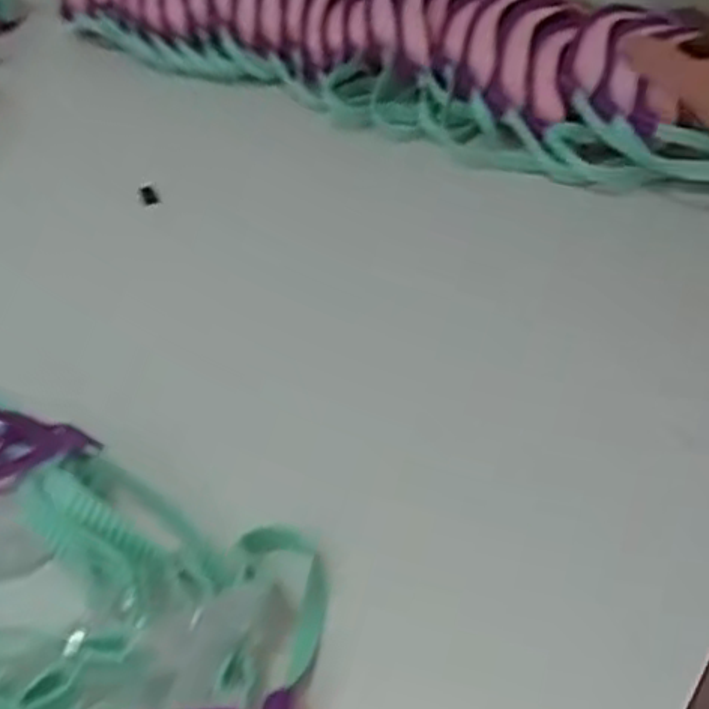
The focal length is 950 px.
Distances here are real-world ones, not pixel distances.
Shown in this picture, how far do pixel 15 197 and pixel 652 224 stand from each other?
434mm

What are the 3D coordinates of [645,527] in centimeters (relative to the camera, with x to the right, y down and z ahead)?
(26.7, 15.9, 85.9)

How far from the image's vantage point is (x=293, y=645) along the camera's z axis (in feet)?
1.227

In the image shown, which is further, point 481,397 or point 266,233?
point 481,397

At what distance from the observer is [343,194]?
0.721 metres

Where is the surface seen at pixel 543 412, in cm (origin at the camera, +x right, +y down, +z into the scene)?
(16.2, 5.0, 80.9)

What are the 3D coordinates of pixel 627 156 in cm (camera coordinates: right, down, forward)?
(17.9, -13.0, 62.5)

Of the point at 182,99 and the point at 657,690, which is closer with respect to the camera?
the point at 182,99

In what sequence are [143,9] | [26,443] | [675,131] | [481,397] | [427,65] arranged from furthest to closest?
1. [143,9]
2. [481,397]
3. [427,65]
4. [675,131]
5. [26,443]

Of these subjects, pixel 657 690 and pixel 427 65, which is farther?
pixel 657 690

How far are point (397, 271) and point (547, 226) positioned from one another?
12.9 cm

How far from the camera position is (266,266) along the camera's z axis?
74.2 cm

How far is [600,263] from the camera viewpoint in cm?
68.5

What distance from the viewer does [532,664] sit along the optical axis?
2.940ft

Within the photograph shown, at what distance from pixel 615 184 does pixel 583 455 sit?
28.4cm

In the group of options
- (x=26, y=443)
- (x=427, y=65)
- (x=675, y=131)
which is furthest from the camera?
(x=427, y=65)

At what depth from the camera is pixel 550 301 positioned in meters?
0.732

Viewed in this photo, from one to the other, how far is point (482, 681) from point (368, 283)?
40.9 centimetres

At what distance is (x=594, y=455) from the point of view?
83.2cm

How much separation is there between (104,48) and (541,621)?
67.3 centimetres

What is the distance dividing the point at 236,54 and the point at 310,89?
8.4 cm

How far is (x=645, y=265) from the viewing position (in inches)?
26.48

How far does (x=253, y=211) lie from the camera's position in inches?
28.29
